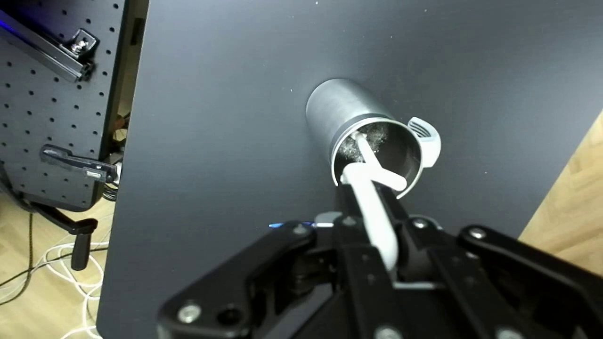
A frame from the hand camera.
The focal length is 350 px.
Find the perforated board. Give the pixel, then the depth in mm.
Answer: column 52, row 103, 492 mm
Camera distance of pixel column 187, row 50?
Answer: 480 mm
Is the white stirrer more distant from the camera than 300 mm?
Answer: no
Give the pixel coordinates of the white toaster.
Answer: I can't find the white toaster in this picture.
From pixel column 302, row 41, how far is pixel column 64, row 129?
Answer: 369 mm
